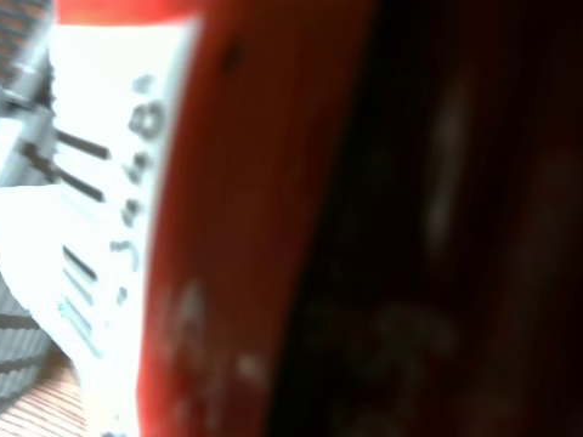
Which of these two is further from the camera: the spot at pixel (22, 143), the spot at pixel (22, 38)?
=> the spot at pixel (22, 38)
Estimate how far from the lens the spot at pixel (27, 26) is.
=> roughly 354 mm
Identify whichever of the spot at pixel (26, 37) and the spot at pixel (10, 169) lies farther from the camera.
=> the spot at pixel (26, 37)
